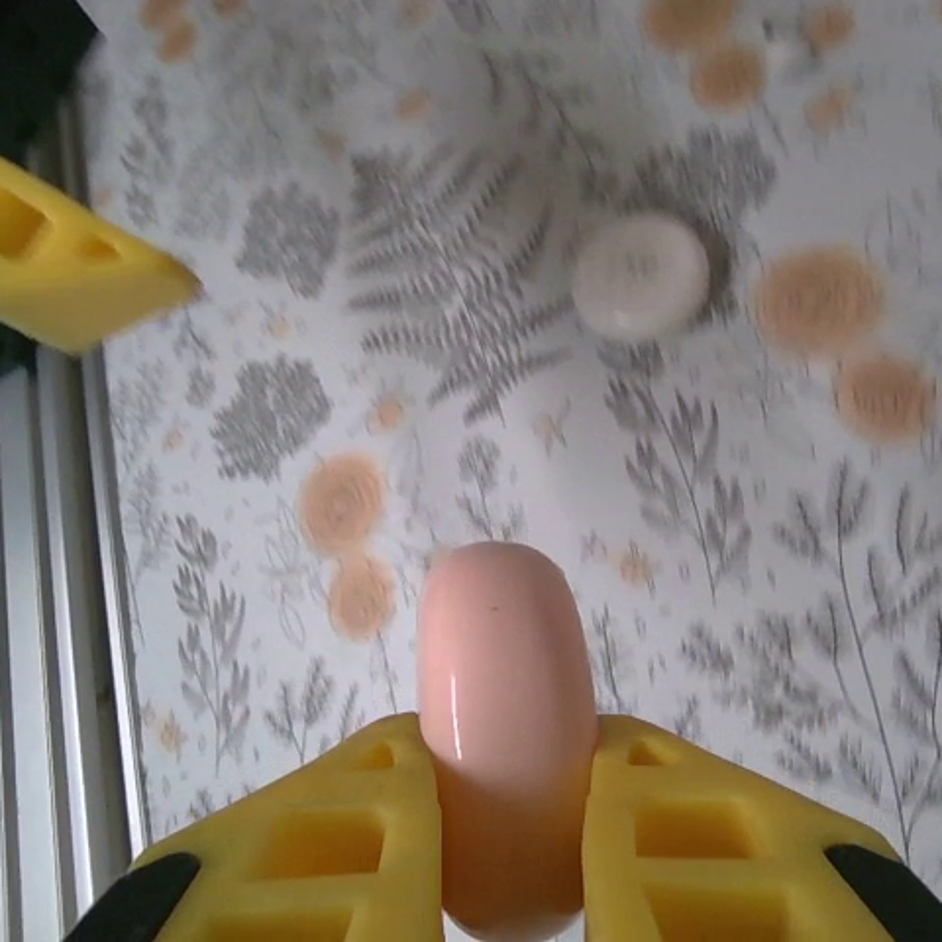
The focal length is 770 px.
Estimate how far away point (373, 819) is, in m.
0.071
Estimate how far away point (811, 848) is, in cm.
6.2
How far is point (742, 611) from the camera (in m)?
0.246
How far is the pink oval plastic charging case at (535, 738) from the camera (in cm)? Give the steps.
Real span ≈ 1.8 cm
Edges: (432, 752), (597, 730)
Apparent span = sqrt((597 - 432)^2 + (752 - 730)^2) = 166 px
Depth = focal length * real span / apparent span = 770 * 1.8 / 166 = 8.3 cm
